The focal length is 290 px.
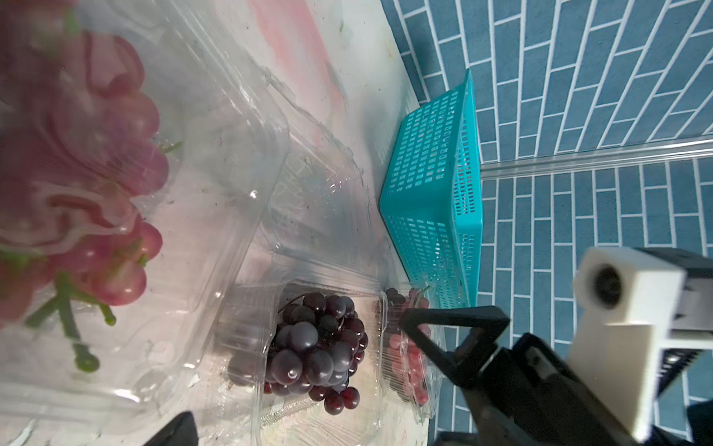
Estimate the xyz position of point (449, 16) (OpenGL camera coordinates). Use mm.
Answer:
(140, 293, -477)

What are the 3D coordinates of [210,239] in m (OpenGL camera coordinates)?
(-0.093, -0.011, -0.176)

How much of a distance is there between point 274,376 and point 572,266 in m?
0.78

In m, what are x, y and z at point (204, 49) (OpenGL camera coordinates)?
(-0.094, 0.098, -0.178)

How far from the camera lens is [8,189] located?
100 mm

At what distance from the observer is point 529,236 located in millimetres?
766

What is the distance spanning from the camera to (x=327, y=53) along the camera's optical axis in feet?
1.00

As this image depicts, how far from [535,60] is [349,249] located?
0.47m

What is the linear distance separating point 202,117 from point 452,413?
821 millimetres

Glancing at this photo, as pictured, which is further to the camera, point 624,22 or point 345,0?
point 624,22

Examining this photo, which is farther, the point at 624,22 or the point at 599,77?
the point at 599,77

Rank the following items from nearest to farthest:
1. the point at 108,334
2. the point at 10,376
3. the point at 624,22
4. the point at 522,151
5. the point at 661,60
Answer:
1. the point at 10,376
2. the point at 108,334
3. the point at 624,22
4. the point at 661,60
5. the point at 522,151

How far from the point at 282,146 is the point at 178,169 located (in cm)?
9.2

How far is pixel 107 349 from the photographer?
12.4 cm

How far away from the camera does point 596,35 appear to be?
19.14 inches

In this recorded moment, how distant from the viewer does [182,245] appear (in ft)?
0.52

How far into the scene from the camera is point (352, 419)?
13.07 inches

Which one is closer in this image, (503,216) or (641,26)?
(641,26)

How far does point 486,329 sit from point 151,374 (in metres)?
0.21

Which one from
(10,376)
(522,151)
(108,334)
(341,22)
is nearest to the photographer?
(10,376)

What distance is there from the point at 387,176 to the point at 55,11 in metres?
0.35

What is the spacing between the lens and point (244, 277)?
0.20 meters

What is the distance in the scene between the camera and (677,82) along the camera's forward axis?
550 millimetres
